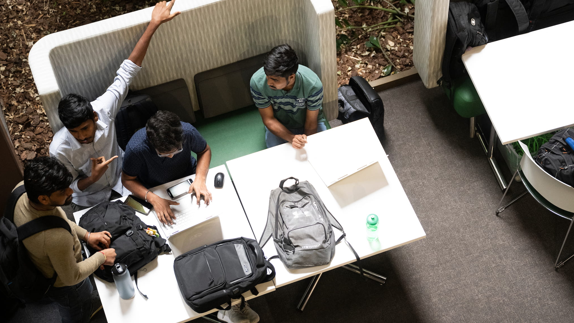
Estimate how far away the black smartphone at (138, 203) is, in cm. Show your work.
Edge pixels: (126, 198), (151, 210)
True span across the line of sight ≈ 15.2 cm
Span in pixels = √((151 - 126)² + (210 - 198)²) = 28 px
Focal length ≈ 540 px
Distance = focal length × true span / span in pixels = 540 × 15.2 / 28 = 293.1 cm
